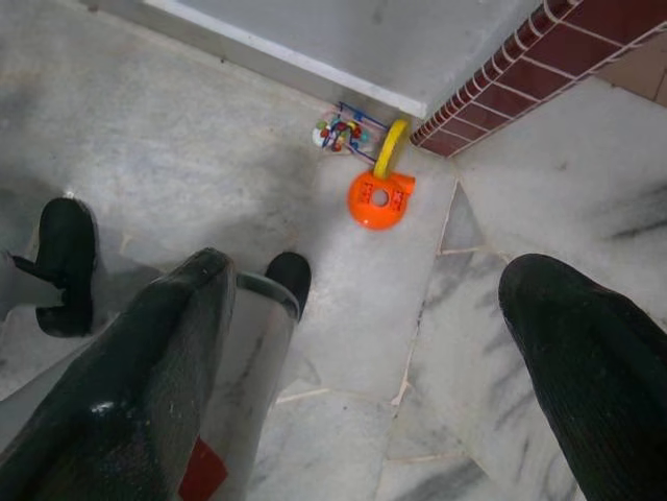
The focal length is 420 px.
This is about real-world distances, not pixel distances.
[request] Any idea how far the point at column 524, row 288 is from the point at column 210, row 346? No need to be exact.
[reply] ~7 cm.
[request] From where this photo was taken, how far away is the pale marble floor at column 208, row 177? No need to be exact. (Use "NOT_FOUND" if it's out of view.)
[reply] ~63 cm.
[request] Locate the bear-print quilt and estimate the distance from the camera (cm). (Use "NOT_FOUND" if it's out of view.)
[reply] NOT_FOUND
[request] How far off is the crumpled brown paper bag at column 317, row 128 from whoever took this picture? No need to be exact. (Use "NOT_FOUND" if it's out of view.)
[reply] NOT_FOUND
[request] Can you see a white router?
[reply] No.
[request] 50 cm — is the point at column 162, row 73 closer than that to the camera?
[reply] No.
